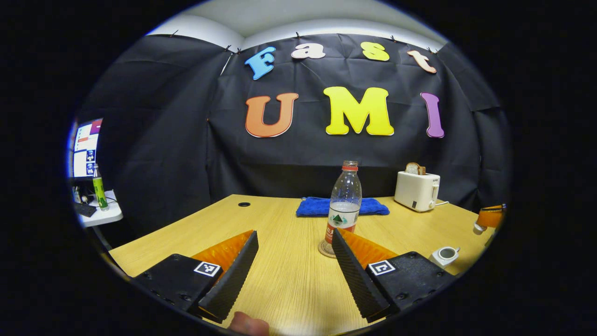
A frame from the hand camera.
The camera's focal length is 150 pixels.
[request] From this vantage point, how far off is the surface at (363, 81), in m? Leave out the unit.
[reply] 0.583
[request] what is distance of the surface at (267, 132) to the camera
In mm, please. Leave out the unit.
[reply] 688
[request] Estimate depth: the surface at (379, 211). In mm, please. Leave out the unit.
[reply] 434
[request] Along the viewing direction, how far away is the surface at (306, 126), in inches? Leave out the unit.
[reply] 25.7
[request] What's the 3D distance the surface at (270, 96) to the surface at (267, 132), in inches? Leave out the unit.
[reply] 9.5
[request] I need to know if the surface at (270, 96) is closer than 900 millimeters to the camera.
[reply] yep
